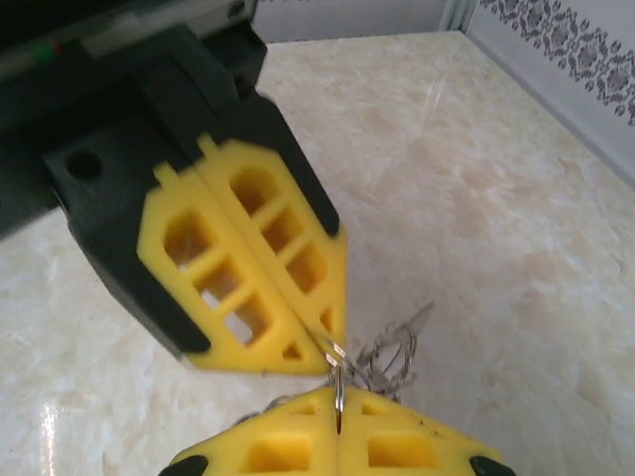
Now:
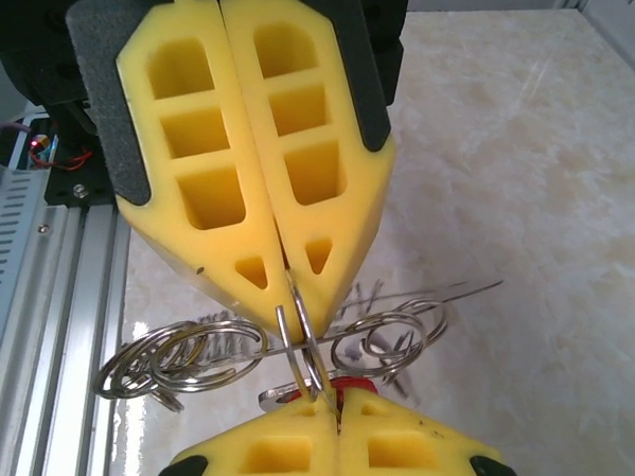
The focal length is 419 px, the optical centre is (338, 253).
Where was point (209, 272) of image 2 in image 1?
moved
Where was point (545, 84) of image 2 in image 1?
[441, 104]
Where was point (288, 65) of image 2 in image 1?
moved
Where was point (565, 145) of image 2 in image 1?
[468, 164]
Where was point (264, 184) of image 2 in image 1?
moved
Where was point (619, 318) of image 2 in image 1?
[545, 339]
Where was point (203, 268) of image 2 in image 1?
moved
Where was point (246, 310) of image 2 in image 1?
moved
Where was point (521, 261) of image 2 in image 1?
[439, 293]
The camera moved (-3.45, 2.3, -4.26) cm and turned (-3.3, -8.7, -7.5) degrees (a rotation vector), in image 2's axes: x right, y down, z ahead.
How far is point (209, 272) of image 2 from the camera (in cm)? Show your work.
Same point in image 1: it moved, so can't triangulate
Depth by eye ~ 7.3 cm
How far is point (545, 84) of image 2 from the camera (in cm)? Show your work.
Same point in image 1: (441, 104)
Lens distortion: small
Corrected for the turn = (441, 104) rotated by (3.3, 8.7, 7.5) degrees = (537, 87)
Parallax in x = 537 - 545 = -8 px, too small to triangulate
Depth by eye ~ 58.8 cm
